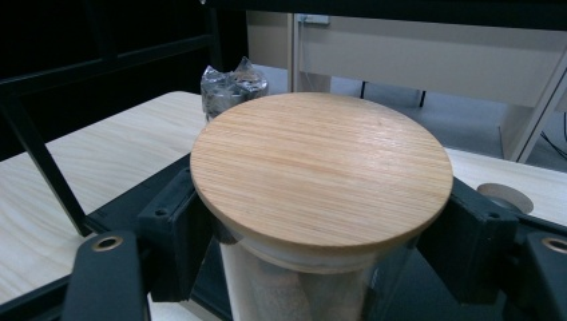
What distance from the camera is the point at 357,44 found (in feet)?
4.80

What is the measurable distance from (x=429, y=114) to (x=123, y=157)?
201.0 centimetres

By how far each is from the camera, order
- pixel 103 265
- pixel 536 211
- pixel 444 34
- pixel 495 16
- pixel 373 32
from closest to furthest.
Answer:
pixel 103 265 → pixel 495 16 → pixel 536 211 → pixel 444 34 → pixel 373 32

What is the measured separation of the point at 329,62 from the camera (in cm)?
158.4

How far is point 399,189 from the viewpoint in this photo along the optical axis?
0.06 meters

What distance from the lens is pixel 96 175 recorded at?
33.5cm

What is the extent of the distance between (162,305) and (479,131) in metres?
2.03

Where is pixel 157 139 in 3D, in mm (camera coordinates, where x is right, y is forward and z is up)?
(-175, 404, 29)

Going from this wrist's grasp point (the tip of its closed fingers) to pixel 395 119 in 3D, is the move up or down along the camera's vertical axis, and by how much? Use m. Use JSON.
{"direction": "up", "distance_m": 0.017}

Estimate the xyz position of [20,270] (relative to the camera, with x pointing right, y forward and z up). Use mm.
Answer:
(-208, 229, -87)

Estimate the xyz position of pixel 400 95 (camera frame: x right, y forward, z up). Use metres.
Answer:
(0.903, 2.232, 0.502)

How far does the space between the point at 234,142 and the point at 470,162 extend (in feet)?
1.23

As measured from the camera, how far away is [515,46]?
1.17 m

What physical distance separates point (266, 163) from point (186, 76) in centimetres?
144.3

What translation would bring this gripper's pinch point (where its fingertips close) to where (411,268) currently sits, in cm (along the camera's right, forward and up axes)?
(8.7, 10.3, -7.3)

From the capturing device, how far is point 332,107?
0.08 metres

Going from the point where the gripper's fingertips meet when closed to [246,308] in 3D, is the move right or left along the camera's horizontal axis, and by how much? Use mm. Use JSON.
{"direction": "left", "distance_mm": 18}

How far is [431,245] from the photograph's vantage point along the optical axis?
0.08 m

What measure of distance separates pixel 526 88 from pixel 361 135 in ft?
5.16

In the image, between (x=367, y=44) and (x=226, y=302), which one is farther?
(x=367, y=44)

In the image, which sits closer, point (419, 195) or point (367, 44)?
point (419, 195)

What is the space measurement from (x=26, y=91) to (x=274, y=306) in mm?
228

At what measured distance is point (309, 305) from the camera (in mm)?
64

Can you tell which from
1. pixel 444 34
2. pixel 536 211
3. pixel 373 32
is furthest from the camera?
pixel 373 32

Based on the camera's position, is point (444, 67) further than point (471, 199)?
Yes

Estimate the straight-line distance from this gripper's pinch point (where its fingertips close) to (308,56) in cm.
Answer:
163.1

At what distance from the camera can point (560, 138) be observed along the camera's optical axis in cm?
161.0
